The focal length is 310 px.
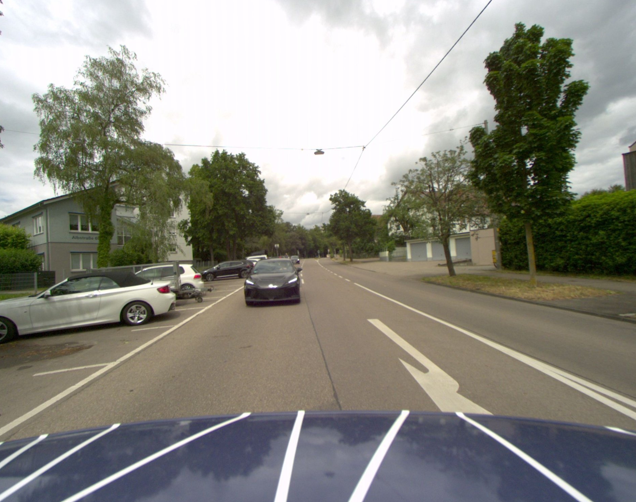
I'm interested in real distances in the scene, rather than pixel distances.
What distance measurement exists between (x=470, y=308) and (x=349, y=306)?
11.3 feet

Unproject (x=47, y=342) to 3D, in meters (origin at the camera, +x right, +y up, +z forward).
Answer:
(-6.26, -2.12, 6.74)

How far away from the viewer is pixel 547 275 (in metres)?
14.3

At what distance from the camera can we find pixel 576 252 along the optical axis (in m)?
12.9

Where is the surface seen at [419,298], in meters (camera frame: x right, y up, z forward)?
(3.54, -1.70, 11.06)

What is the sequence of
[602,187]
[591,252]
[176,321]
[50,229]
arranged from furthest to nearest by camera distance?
[602,187] → [50,229] → [591,252] → [176,321]

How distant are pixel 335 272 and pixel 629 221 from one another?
63.6ft

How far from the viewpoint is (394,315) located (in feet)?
27.1

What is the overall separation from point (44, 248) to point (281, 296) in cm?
2651

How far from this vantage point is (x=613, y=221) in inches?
455

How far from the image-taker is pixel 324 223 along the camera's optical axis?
45511mm

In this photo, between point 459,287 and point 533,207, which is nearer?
point 533,207

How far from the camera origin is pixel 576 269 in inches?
521

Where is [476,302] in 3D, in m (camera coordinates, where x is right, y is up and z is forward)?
(4.92, -1.63, 9.90)

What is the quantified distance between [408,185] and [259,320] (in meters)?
9.98

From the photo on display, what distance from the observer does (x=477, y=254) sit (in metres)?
28.0

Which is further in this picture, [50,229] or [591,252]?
[50,229]

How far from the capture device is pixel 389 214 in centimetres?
4291

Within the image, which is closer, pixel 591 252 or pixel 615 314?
pixel 615 314

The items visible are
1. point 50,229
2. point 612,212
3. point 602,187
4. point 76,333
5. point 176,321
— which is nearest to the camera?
point 76,333

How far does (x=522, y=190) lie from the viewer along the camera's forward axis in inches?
442

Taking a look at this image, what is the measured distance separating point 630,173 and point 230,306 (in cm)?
2345

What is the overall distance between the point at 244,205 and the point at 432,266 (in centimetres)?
2165
